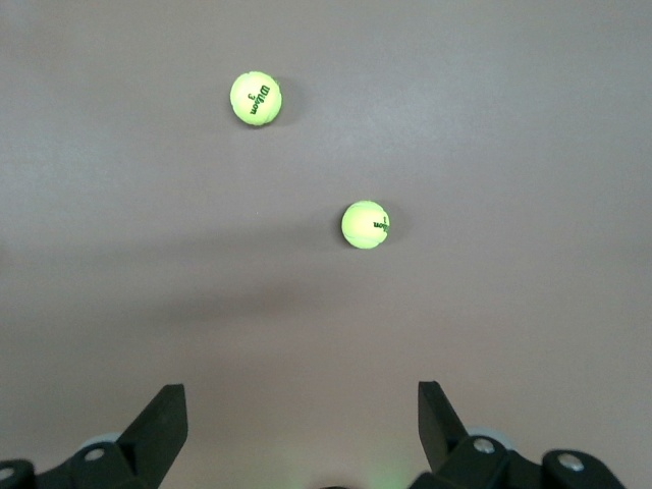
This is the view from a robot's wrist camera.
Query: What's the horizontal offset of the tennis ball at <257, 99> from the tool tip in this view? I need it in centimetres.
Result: 7.8 cm left.
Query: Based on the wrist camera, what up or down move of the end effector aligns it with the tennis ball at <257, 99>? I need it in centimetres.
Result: 20.8 cm up.
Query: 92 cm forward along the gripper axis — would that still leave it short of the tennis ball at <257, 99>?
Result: No.
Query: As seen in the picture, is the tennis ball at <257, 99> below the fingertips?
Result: No.
